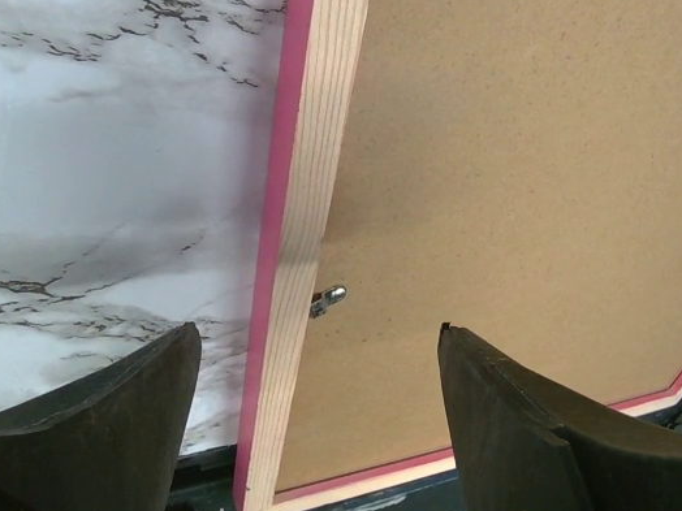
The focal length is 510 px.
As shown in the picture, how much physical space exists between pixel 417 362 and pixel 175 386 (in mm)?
144

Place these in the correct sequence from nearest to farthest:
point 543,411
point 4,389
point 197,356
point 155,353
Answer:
point 543,411 < point 155,353 < point 197,356 < point 4,389

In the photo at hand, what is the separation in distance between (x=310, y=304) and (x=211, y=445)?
0.310 ft

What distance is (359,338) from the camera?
0.219 meters

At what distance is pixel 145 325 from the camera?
0.178 m

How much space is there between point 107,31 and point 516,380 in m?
0.123

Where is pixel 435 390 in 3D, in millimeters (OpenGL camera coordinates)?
(50, -71, -264)

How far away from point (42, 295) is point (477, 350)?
0.131 m

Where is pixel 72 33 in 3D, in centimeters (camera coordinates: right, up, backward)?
(-6.4, 5.3, -12.2)

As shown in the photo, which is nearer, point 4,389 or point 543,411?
point 543,411

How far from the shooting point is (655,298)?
307mm

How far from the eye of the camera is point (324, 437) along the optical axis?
0.250m

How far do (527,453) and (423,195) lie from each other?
121mm

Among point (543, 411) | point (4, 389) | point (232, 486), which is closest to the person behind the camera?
point (543, 411)

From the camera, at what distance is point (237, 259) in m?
0.177

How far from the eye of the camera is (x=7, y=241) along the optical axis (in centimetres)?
14.4

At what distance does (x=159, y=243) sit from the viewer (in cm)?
16.2

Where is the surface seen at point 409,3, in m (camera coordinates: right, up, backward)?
(0.019, 0.072, -0.147)

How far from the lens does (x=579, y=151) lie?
0.686 feet

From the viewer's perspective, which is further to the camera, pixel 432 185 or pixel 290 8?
pixel 432 185

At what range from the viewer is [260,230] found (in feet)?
0.569

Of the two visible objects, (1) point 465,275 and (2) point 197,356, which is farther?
(1) point 465,275

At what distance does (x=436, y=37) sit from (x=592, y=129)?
3.48 inches
